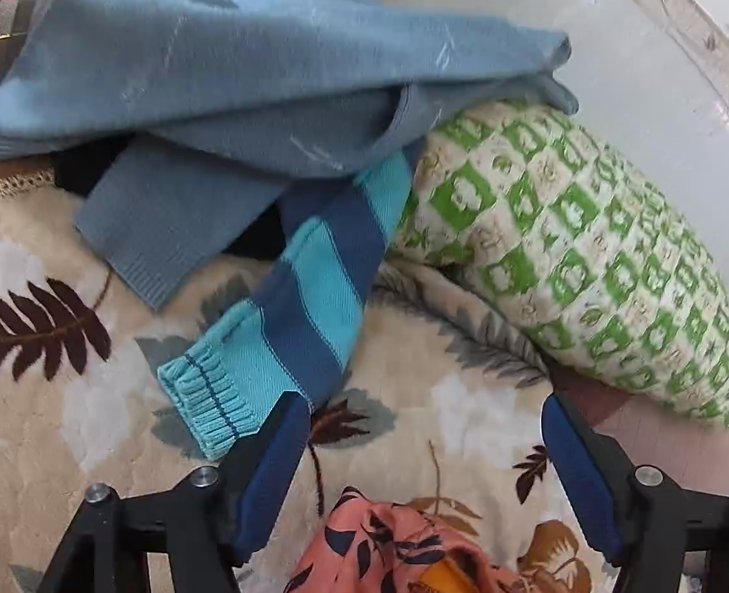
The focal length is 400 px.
(1) blue-and-turquoise striped knit visible?
Solution: Yes.
(2) depth of the spot at 235,42
Measure in cm.
Solution: 17.0
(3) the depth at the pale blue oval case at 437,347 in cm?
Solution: Not in view.
(4) Locate a green-and-white patterned pillow and estimate the distance from the camera (cm).
Solution: 578,256, 29.9 cm
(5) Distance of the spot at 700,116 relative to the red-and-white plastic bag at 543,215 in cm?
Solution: Red-and-white plastic bag not found.
